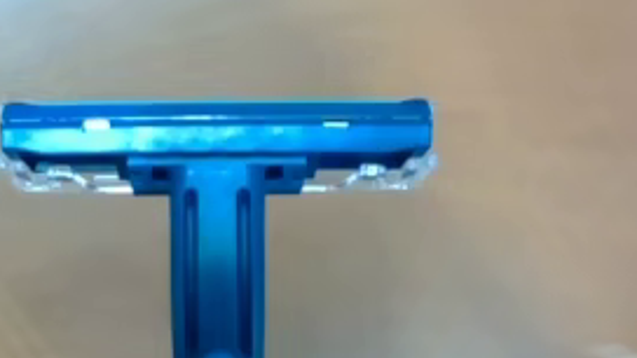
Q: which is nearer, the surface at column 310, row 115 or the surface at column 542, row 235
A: surface at column 310, row 115
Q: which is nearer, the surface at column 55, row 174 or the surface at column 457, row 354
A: surface at column 55, row 174
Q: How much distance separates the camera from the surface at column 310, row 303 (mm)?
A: 220
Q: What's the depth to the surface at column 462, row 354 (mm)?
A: 234
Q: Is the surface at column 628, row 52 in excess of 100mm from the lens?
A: yes
